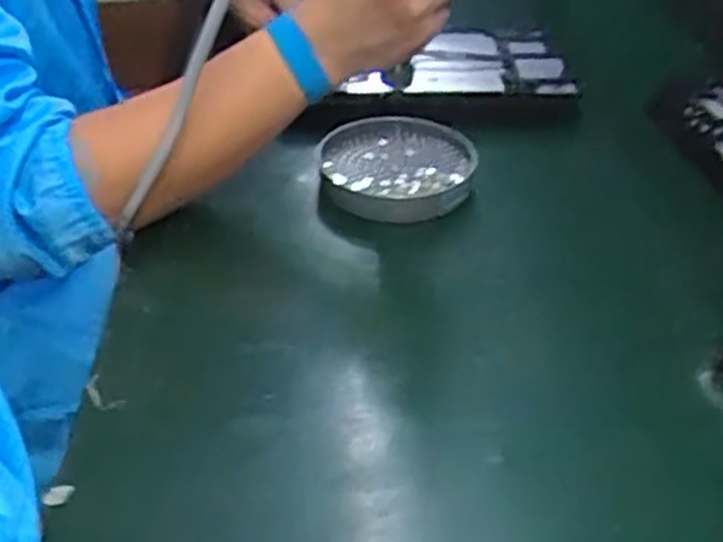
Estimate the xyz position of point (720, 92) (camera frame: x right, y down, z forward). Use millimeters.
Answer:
(333, -166, 784)

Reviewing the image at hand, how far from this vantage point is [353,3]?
1.771ft

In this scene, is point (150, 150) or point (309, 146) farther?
point (309, 146)

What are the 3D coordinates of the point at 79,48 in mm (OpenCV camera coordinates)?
(-241, -190, 712)

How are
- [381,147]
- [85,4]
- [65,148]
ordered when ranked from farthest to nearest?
[85,4], [381,147], [65,148]

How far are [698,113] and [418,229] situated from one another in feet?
1.010

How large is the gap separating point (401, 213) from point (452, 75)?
0.665 ft

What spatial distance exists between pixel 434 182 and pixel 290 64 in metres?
0.147

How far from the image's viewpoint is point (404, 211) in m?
0.600

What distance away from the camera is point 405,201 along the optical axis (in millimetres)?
599

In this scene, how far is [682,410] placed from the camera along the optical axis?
1.460ft

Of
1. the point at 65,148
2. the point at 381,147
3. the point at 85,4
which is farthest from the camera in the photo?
the point at 85,4

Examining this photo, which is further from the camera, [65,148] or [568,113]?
[568,113]

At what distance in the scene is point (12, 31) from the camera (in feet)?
1.807

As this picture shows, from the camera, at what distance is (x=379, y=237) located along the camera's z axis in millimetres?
590

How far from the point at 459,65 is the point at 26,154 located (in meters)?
0.403

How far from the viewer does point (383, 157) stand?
25.71 inches

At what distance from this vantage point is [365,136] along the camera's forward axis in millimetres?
669

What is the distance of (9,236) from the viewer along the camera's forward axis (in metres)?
0.524

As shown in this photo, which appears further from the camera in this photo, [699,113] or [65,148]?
[699,113]

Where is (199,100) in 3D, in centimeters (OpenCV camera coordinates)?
(-11.7, -12.4, 60.7)

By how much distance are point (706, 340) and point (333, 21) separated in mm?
310

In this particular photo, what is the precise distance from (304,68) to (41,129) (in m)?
0.169
